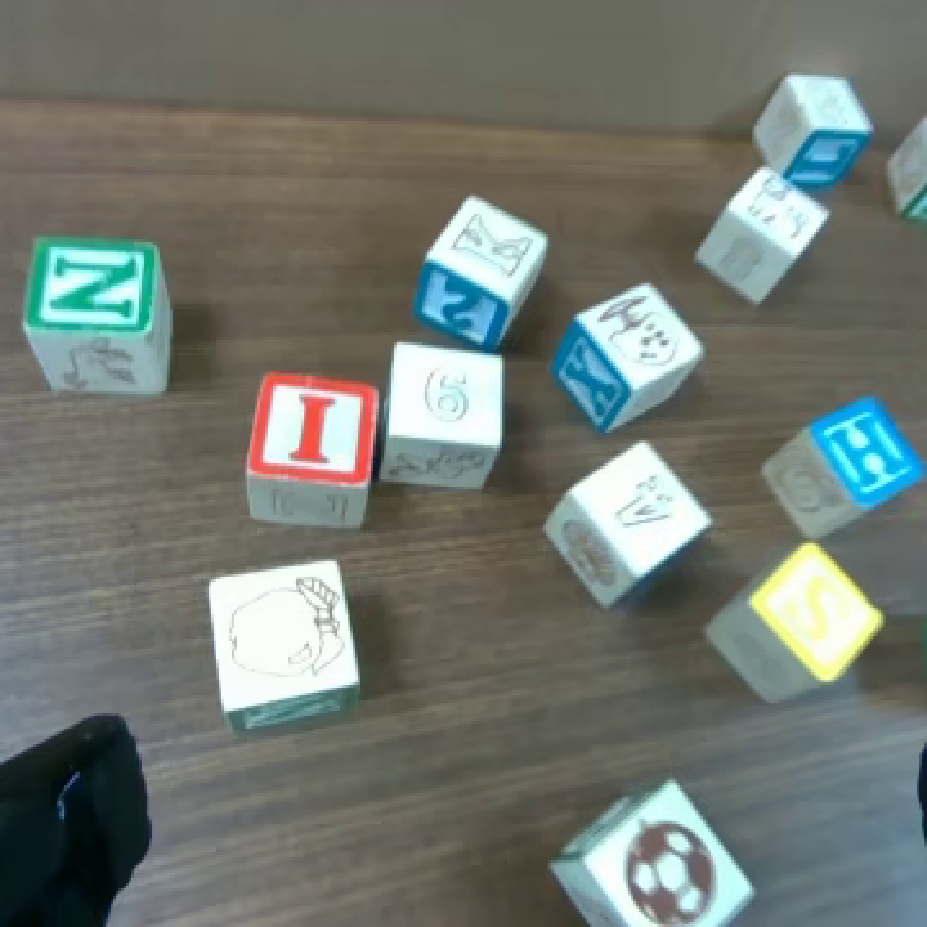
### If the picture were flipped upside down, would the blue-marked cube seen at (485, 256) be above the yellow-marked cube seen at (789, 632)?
No.

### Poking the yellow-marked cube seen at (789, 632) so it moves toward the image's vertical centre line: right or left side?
Right.

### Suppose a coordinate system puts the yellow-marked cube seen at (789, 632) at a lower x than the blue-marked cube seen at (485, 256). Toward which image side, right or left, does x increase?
Left.

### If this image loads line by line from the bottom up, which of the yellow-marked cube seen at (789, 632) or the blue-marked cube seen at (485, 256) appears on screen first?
The yellow-marked cube.

